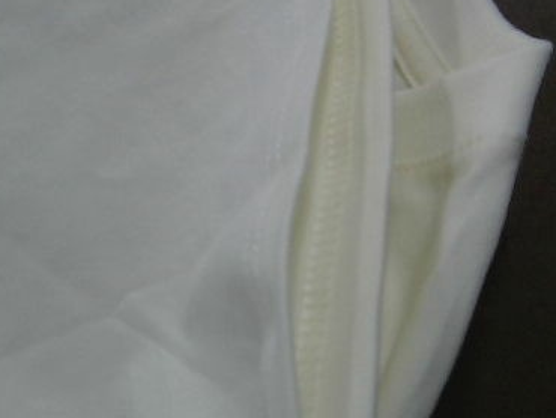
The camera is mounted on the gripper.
**Question:** Distance, the surface at <544, 226> to the surface at <540, 130>?
**Answer:** 2.8 cm.

**Question:** Please tell me the depth of the surface at <544, 226> as seen from the camera.
**Answer:** 20.2 cm.

**Question:** camera to the surface at <504, 369> distance pls
**Answer:** 20.6 cm.

